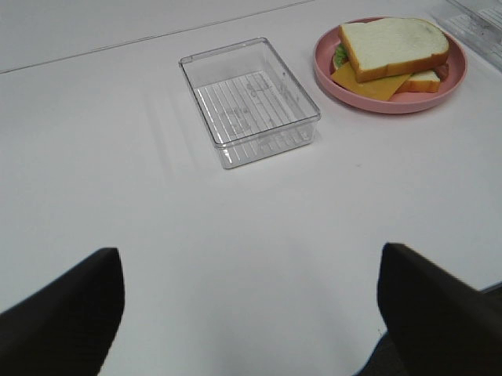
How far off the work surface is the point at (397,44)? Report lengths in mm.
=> ~54 mm
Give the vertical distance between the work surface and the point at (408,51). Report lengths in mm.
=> ~54 mm
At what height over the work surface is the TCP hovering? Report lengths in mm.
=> ~243 mm
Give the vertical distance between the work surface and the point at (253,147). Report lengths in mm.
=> ~23 mm
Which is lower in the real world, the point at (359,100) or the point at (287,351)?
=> The point at (287,351)
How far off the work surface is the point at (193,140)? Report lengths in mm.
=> ~0 mm
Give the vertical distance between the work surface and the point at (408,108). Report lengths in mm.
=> ~17 mm
